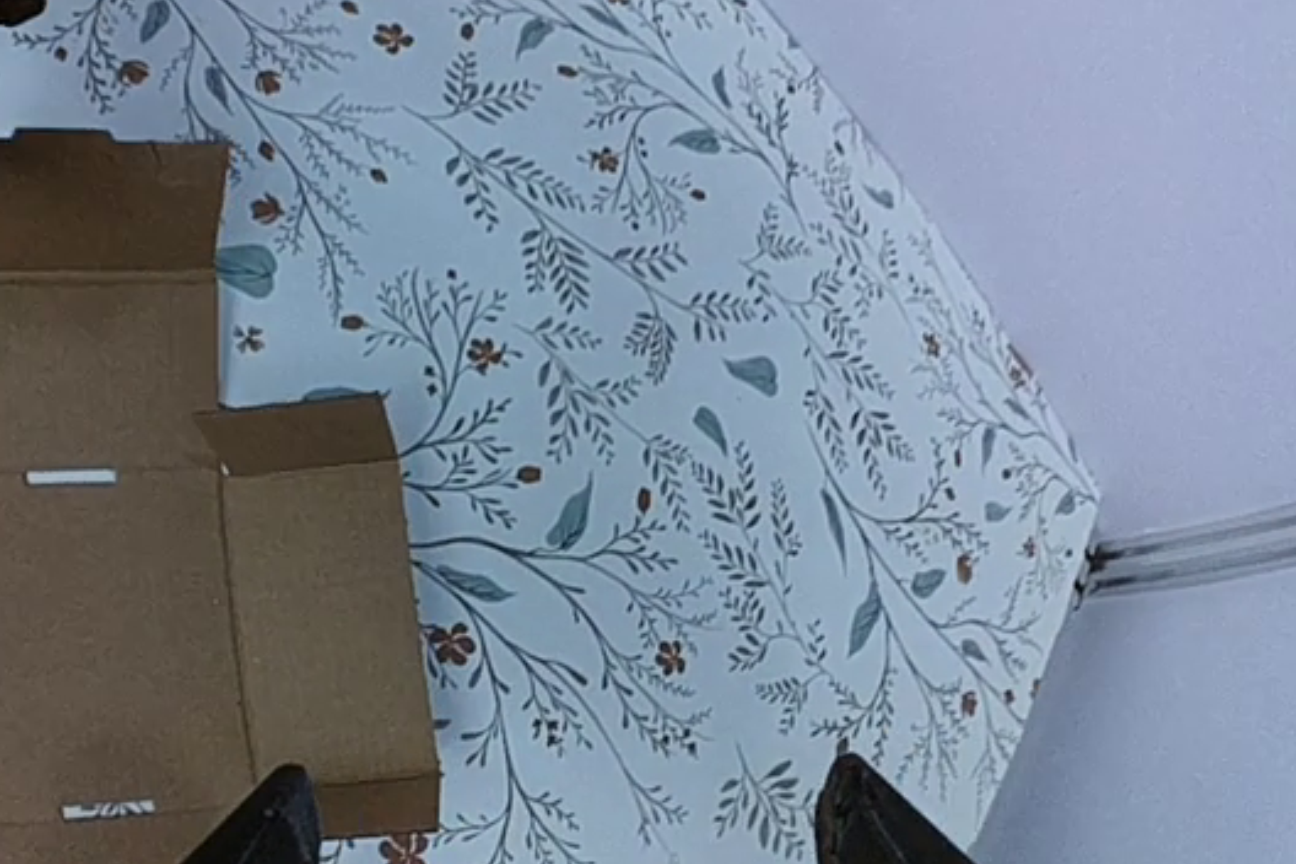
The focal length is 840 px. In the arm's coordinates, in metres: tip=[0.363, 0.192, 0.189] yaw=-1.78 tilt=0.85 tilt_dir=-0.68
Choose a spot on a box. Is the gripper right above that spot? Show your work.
Box: pixel (131, 600)
Spot straight below the gripper: (307, 698)
Gap right in the image ≈ -0.058 m
Gap up in the image ≈ 0.029 m
Image right, in the arm's axes = (cos(yaw), sin(yaw)) = (cos(-1.78), sin(-1.78)) = (-0.208, -0.978)
Image up, in the arm's axes = (-sin(yaw), cos(yaw)) = (0.978, -0.208)
Move = gap right · image right + gap up · image up = -0.058 · (-0.208, -0.978) + 0.029 · (0.978, -0.208) = (0.040, 0.051) m
New position = tip + move = (0.363, 0.192) + (0.040, 0.051) = (0.403, 0.243) m
Distance to move = √(0.040² + 0.051²) = 0.065 m
Lined up (within 0.02 m)? 0.065 ≥ 0.02, so no
